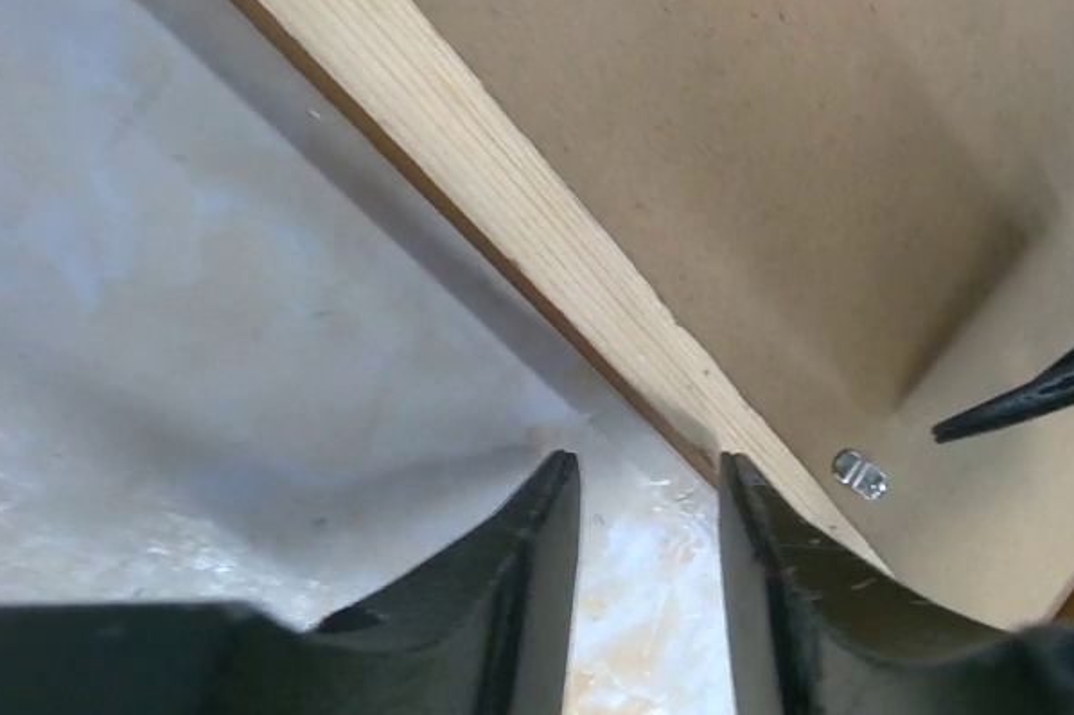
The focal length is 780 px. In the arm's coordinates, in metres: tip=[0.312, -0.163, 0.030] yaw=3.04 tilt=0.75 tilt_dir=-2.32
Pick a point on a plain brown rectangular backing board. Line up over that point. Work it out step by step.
Plain brown rectangular backing board: pixel (902, 144)
Going straight down, the gripper lands at: (610, 442)
Error right in the picture ~ 0.067 m
Error up in the picture ~ 0.059 m
Picture right, in the arm's axes = (cos(yaw), sin(yaw)) = (cos(3.04), sin(3.04)) = (-0.995, 0.101)
Picture up, in the arm's axes = (-sin(yaw), cos(yaw)) = (-0.101, -0.995)
Move = error right * picture right + error up * picture up = 0.067 * (-0.995, 0.101) + 0.059 * (-0.101, -0.995) = (-0.073, -0.052) m
New position = tip + move = (0.312, -0.163) + (-0.073, -0.052) = (0.239, -0.215) m
Distance to move = sqrt((-0.073)**2 + (-0.052)**2) = 0.090 m
Lined up before moving (within 0.02 m)? 0.090 >= 0.02, so no
